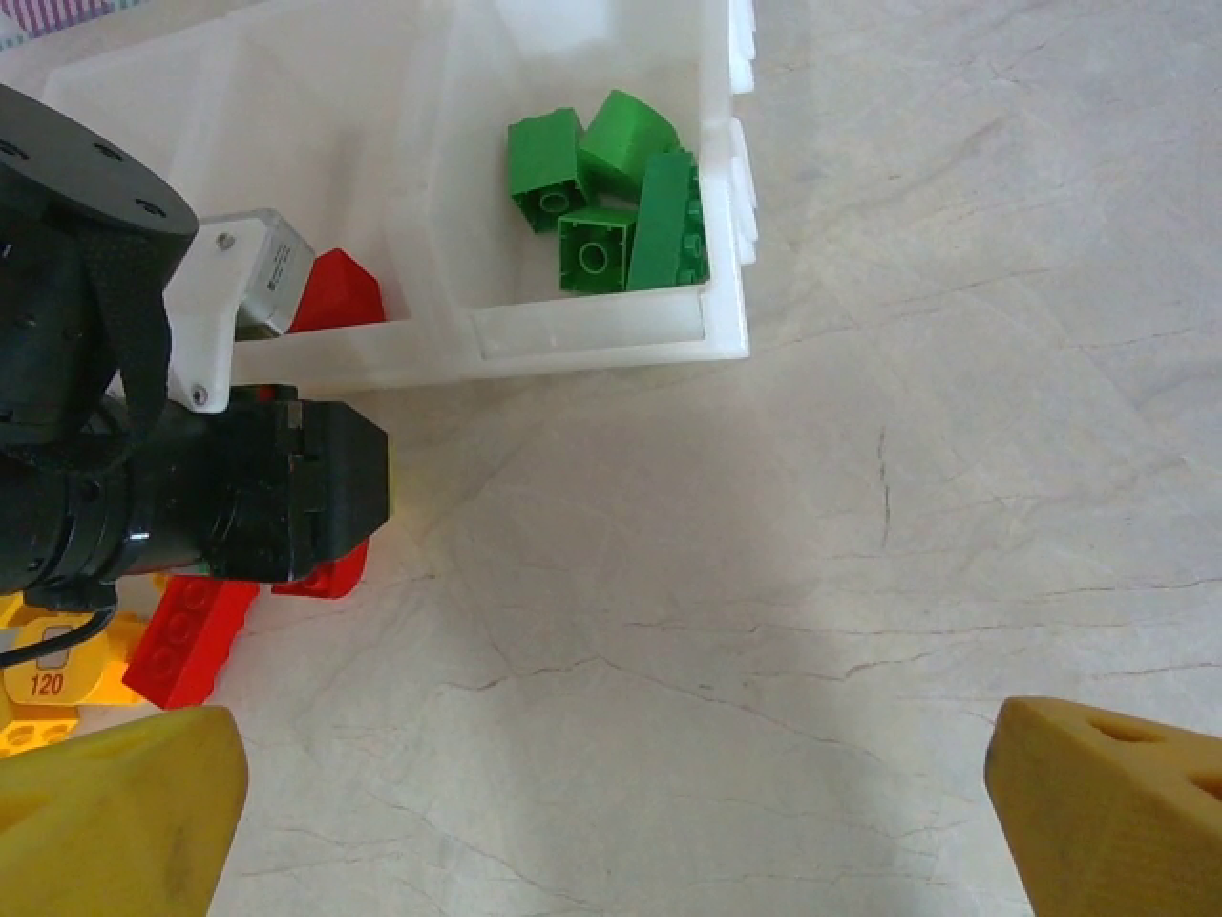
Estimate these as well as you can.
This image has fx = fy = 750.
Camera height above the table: 28.0 cm
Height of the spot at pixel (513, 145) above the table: 3.6 cm
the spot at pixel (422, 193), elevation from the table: 7.9 cm
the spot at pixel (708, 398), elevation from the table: 0.0 cm
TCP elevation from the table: 18.6 cm
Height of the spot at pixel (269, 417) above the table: 9.9 cm
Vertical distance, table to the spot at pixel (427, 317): 5.1 cm
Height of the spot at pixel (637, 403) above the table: 0.0 cm
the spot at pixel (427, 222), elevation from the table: 7.7 cm
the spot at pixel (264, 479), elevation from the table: 9.3 cm
